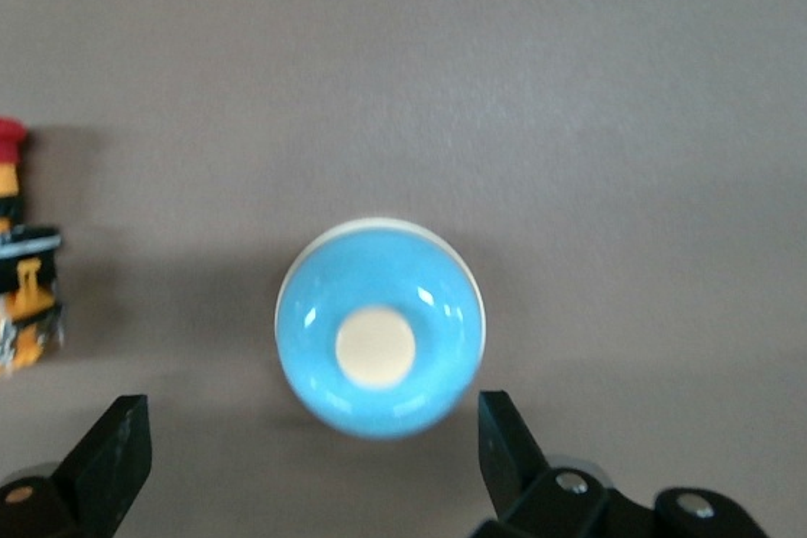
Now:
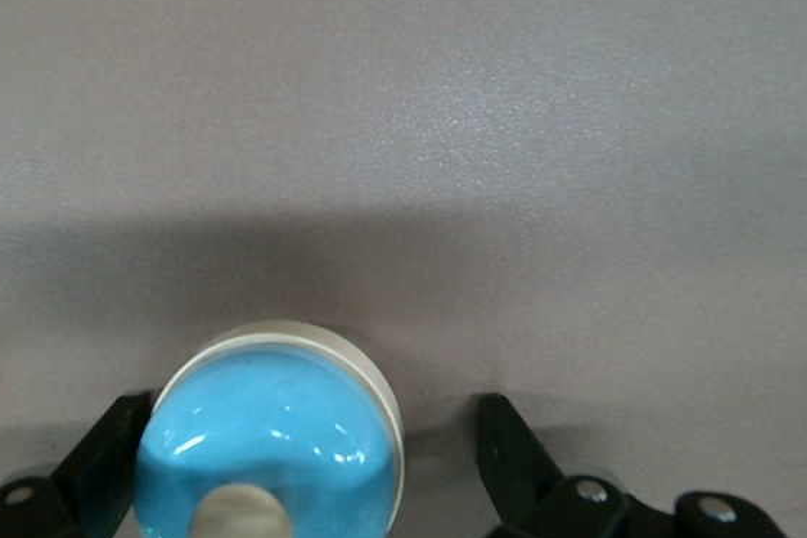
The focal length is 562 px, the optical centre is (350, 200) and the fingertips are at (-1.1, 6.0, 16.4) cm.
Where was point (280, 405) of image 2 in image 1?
[396, 264]
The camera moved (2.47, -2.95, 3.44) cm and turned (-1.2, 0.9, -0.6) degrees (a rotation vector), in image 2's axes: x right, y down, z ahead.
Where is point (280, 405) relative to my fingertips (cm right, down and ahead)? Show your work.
In image 1: (396, 264)
Lens distortion: small
With the camera's turn undone = (396, 264) rotated by (1.2, -0.9, 0.6) degrees = (386, 252)
Disparity in y = 252 - 405 = -153 px
Pixels from centre = 252 - 200 = 52 px
Depth = (focal length * move down - pixels from centre * move ahead) / disparity = (562 * (-2.95) - 52 * 3.44) / (-153) = (-1657.9 - 178.88) / (-153) = -1836.78 / (-153) = 12.0 cm
Right of the camera = (x - centre x) * depth / focal length = (280 - 350) * 12.0 / 562 = -1.5 cm
Down from the camera = (y - centre y) * depth / focal length = (405 - 200) * 12.0 / 562 = 4.4 cm
From the fingertips = (right, down, depth) - fingertips = (-1.5, 4.4, 12.0) - (-1.1, 6.0, 16.4) = (-0.4, -1.6, -4.4) cm
Would closing now pinch that exact spot? no
